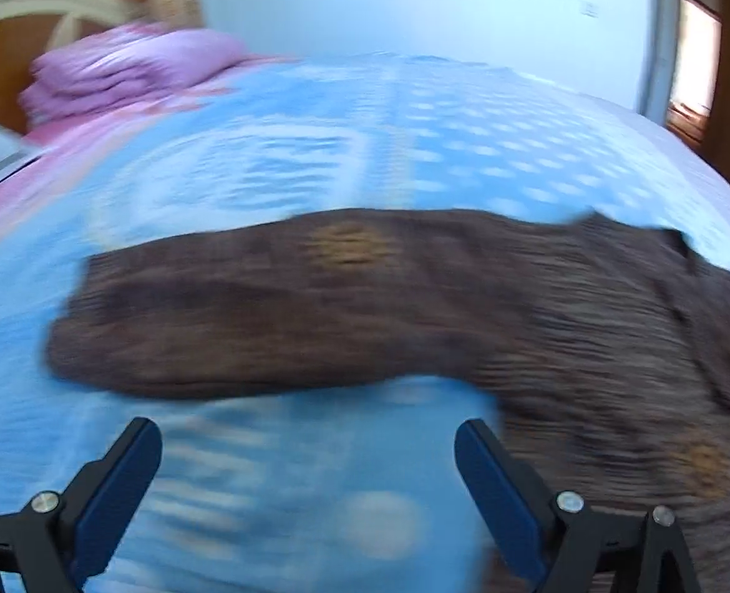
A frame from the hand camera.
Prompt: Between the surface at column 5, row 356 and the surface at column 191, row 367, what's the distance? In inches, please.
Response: About 5.3 inches.

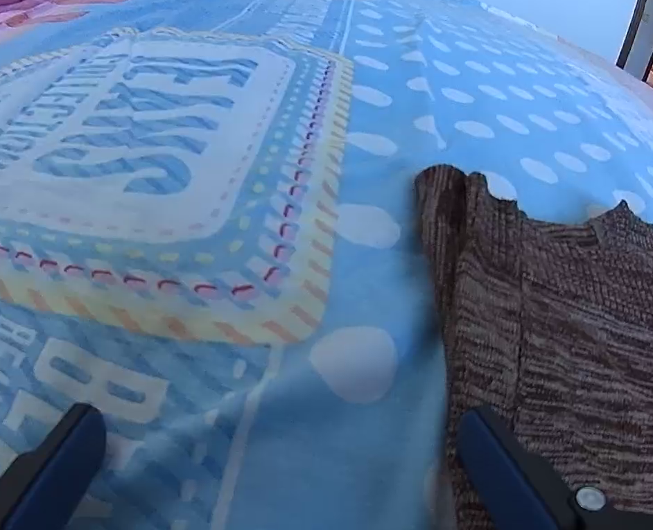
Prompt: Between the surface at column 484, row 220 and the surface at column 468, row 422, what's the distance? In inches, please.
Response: About 3.9 inches.

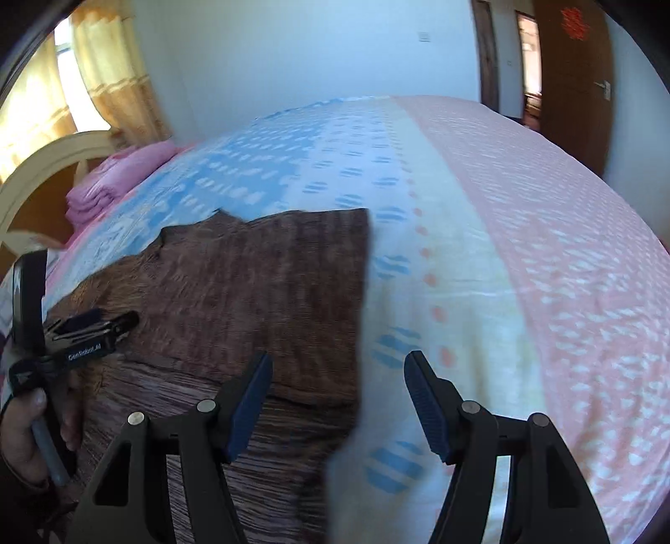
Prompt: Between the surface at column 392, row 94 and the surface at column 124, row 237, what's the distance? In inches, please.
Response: About 79.5 inches.

